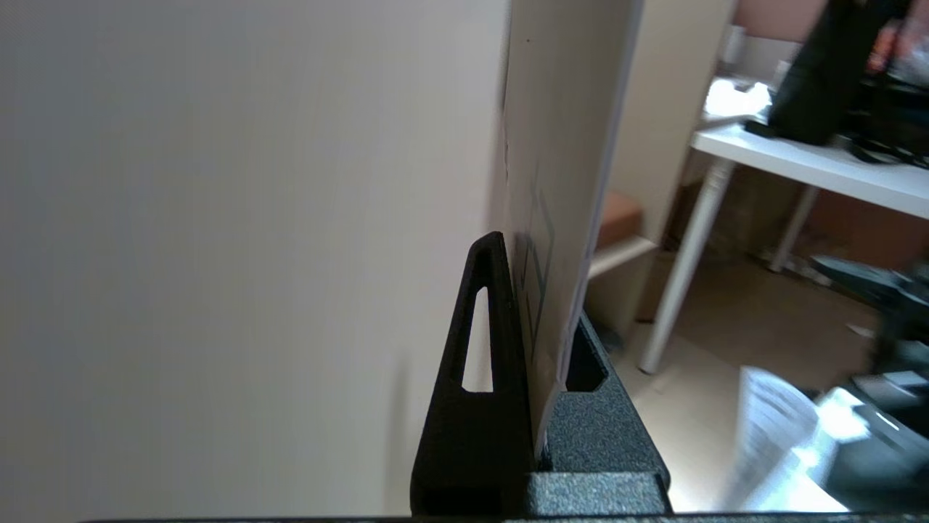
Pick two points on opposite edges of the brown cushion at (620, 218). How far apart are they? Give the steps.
Real size ≈ 12.7 cm
Edge pixels: (617, 242), (625, 195)
Size in pixels = sqrt((625 - 617)^2 + (242 - 195)^2) = 48 px
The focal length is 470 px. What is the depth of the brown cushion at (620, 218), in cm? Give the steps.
Depth = focal length * real size / size in pixels = 470 * 12.7 / 48 = 124.4 cm
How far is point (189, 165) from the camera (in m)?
0.345
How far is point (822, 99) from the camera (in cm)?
97.8
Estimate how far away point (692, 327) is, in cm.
156.9
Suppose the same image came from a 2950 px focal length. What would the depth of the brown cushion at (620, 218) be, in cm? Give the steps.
Depth = focal length * real size / size in pixels = 2950 * 12.7 / 48 = 780.5 cm
